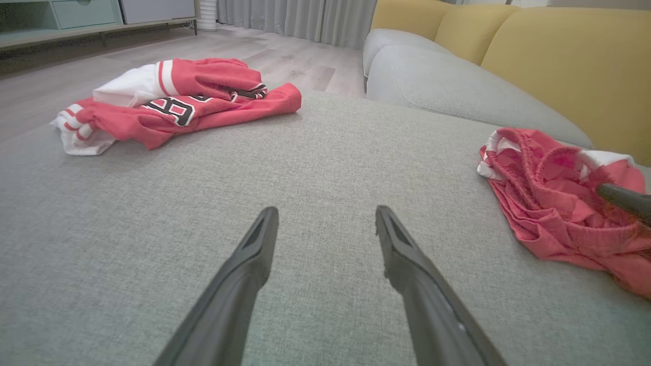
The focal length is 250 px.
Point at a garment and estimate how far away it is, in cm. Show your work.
Location: (175, 97)
Edges: (61, 130), (260, 78)
Apparent span = sqrt((260 - 61)**2 + (130 - 78)**2) = 206 px
True span ~ 20.9 cm
Distance = focal length * true span / apparent span = 250 * 20.9 / 206 = 25.4 cm
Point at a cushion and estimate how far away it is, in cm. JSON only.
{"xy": [423, 79], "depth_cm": 73.0}
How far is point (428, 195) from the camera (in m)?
0.22
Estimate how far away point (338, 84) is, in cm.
184.4
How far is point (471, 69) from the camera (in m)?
1.00
